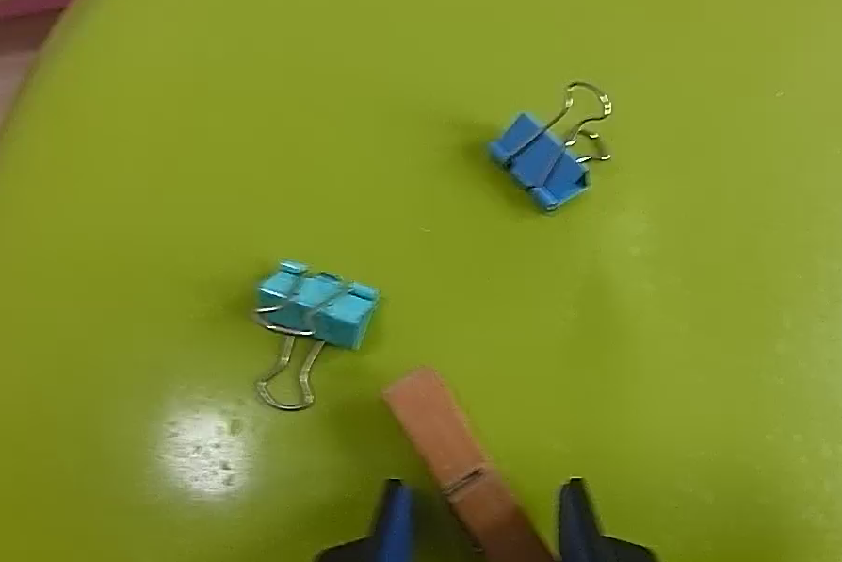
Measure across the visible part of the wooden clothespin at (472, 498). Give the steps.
Real size ≈ 1.2 cm
Endpoints: (453, 510), (502, 480)
Apparent size = √((502 − 453)² + (510 − 480)²) = 57 px
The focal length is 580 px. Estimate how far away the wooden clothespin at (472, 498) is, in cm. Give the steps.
Distance from the camera = focal length × real size ÷ apparent size = 580 × 1.2 ÷ 57 = 12.2 cm
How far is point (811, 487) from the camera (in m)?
0.141
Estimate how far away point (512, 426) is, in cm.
13.5
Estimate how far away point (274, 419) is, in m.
0.128
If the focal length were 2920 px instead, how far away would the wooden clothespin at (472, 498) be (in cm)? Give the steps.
Distance from the camera = focal length × real size ÷ apparent size = 2920 × 1.2 ÷ 57 = 61.5 cm
